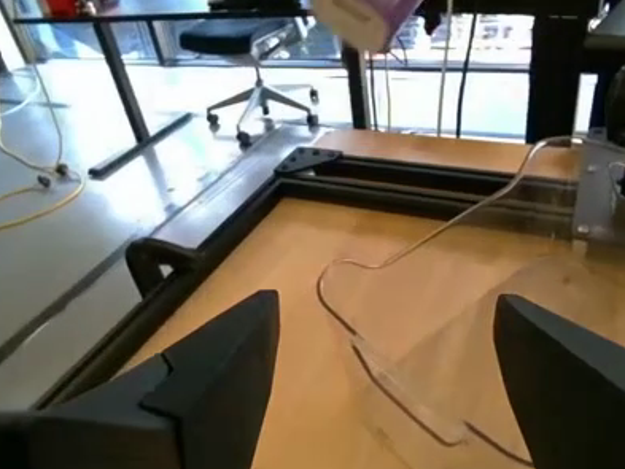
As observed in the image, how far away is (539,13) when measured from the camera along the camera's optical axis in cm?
71.5

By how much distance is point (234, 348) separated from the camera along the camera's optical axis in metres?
0.078

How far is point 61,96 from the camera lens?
386.4cm

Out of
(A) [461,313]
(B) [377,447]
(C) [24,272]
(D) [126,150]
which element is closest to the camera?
(B) [377,447]

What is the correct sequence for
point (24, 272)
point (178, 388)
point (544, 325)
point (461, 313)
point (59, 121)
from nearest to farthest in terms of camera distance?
point (178, 388), point (544, 325), point (461, 313), point (24, 272), point (59, 121)

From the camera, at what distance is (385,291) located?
433 millimetres

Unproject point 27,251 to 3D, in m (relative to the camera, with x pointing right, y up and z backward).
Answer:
(-1.200, -0.073, -2.225)

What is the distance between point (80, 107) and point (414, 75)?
229.2 cm

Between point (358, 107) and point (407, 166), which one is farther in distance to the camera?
point (358, 107)

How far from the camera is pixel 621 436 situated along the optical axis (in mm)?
63

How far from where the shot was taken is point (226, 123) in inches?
120.56

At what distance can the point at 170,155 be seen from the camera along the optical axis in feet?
9.244

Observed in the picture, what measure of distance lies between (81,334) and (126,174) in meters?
1.170

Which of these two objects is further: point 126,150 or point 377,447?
point 126,150

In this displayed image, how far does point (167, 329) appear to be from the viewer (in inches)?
17.09

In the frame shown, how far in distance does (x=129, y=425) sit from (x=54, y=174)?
10.136 feet

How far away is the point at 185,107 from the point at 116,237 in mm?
1351

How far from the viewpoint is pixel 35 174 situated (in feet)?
9.334

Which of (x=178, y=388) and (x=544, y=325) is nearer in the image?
(x=178, y=388)

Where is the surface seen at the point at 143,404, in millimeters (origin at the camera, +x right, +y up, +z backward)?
(-20, -20, -62)

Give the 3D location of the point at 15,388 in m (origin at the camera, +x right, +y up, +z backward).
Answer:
(-0.893, -0.464, -1.591)

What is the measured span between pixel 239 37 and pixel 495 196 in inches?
89.26

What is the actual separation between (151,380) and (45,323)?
1.993 m
